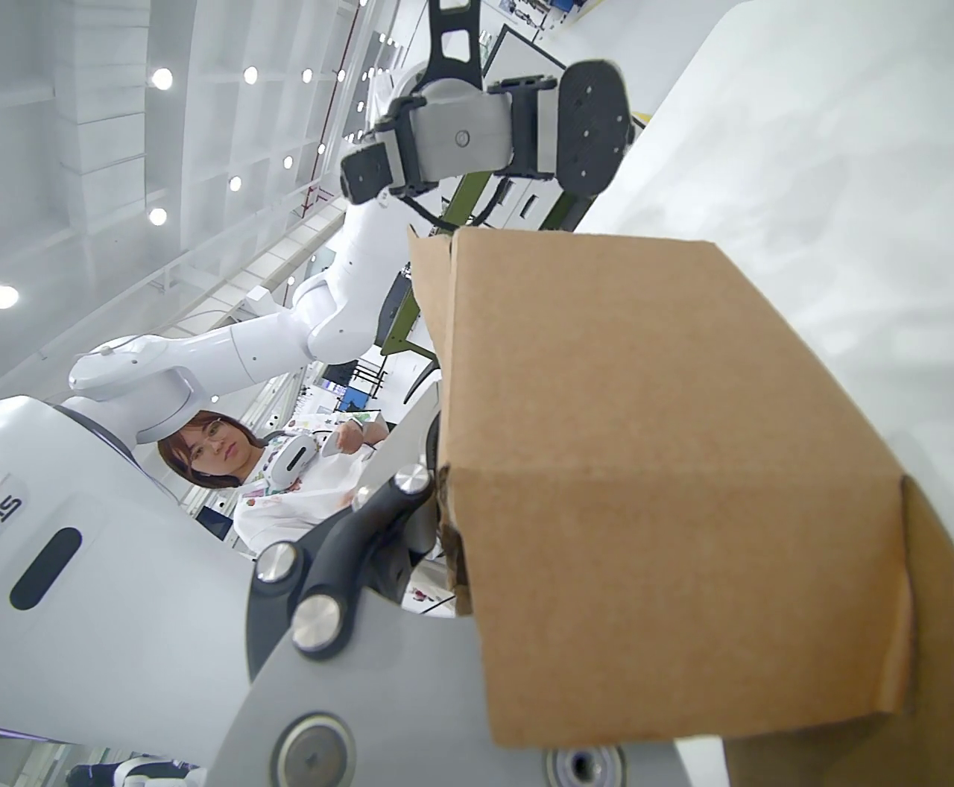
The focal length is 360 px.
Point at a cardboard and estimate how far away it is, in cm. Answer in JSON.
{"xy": [736, 517], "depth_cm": 5.2}
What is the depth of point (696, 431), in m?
0.06
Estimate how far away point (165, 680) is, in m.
0.29
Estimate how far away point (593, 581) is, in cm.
5.1
